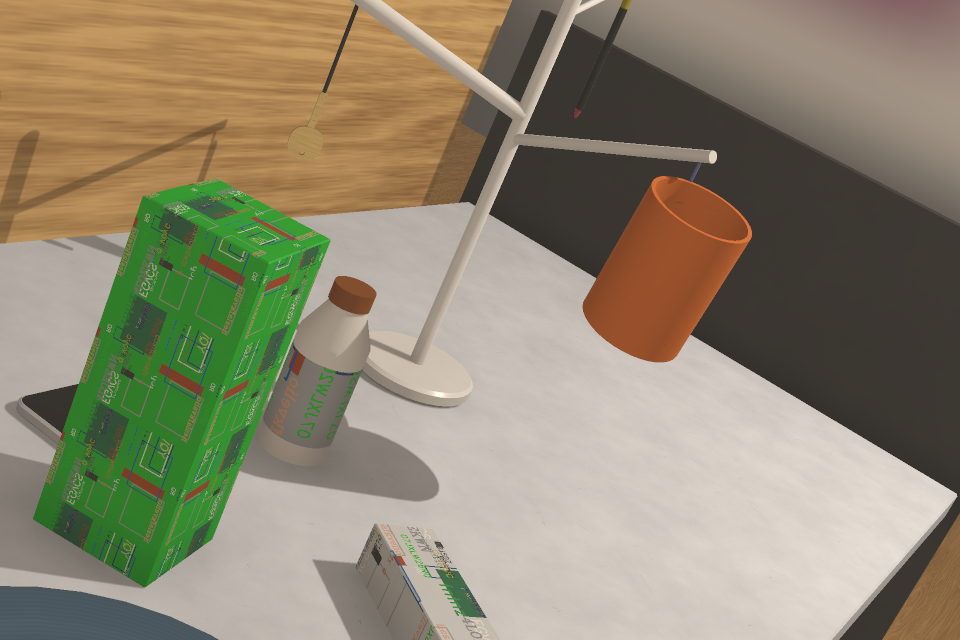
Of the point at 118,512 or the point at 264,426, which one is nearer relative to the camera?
the point at 118,512

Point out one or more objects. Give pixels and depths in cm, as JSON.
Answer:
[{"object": "box", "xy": [178, 375], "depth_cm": 73.4}, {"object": "bottle", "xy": [319, 376], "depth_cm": 93.6}]

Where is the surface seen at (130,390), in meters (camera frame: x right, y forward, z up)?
(-0.186, 0.745, -0.038)

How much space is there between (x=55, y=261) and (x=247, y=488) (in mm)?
305

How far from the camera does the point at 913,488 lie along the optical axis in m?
1.427

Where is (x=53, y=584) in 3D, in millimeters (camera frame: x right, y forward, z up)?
(-226, 743, -140)

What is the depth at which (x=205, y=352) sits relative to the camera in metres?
0.725

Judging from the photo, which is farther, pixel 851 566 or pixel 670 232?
pixel 851 566

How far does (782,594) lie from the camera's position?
1085mm

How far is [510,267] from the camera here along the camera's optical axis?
154.8cm

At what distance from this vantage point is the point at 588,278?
1629 millimetres

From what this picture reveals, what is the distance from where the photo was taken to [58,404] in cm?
89.1

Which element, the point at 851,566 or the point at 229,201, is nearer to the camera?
the point at 229,201

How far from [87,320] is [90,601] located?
35.9 centimetres

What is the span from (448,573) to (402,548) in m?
0.032

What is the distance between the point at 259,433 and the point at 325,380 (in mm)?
70

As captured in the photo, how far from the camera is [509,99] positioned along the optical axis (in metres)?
1.083

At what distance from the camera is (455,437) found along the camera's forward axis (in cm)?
110.2
